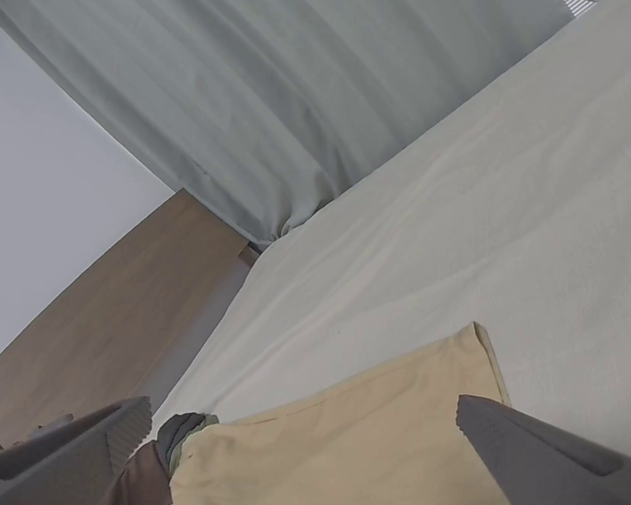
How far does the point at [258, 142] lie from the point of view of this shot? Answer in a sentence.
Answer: I'd estimate 46.1 in.
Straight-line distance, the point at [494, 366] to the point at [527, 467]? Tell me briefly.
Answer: Approximately 8.5 in.
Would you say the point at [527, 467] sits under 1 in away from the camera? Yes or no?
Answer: No
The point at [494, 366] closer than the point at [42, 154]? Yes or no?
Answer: Yes
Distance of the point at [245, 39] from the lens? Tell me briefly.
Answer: About 36.9 in from the camera.
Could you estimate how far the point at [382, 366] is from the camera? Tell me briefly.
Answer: 14.0 in.
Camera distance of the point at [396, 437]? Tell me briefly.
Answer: Looks like 10.5 in.
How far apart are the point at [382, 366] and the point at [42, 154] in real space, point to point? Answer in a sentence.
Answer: My estimate is 60.1 in.
